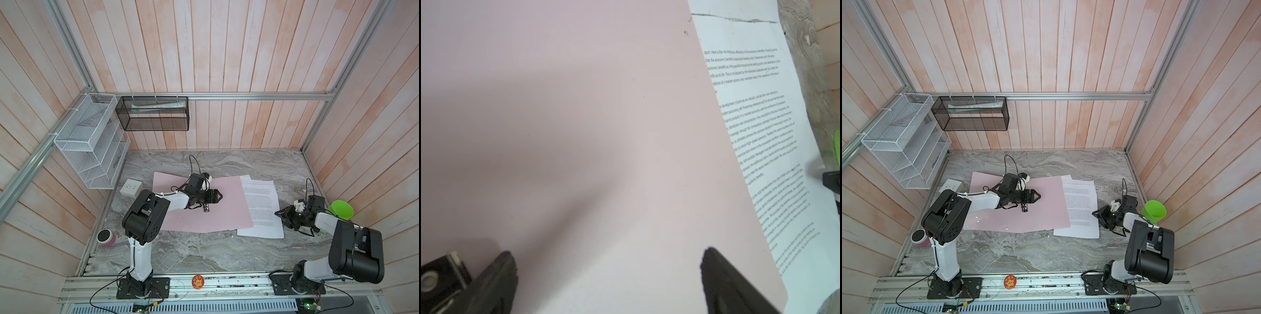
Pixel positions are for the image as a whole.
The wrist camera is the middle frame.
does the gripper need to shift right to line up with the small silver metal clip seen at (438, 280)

Nope.

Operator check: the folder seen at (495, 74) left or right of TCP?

For the folder seen at (495, 74), it's left.

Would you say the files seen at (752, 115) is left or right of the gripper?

Easy: right.

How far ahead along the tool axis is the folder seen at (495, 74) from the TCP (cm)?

Looks like 4.3 centimeters.

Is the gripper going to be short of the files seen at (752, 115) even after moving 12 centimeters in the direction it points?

Yep.

